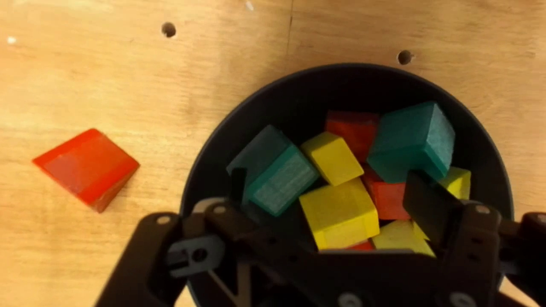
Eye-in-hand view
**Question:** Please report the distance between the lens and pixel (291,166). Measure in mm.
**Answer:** It's 180 mm away.

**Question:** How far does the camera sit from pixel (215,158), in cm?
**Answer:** Looks like 17.0 cm.

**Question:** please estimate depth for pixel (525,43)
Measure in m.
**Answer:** The camera is 0.213 m from pixel (525,43).

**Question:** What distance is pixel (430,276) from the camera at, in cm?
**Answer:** It's 8.5 cm away.

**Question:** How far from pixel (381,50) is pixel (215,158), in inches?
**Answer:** Just about 5.3 in.

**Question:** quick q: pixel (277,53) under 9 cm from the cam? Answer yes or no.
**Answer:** No

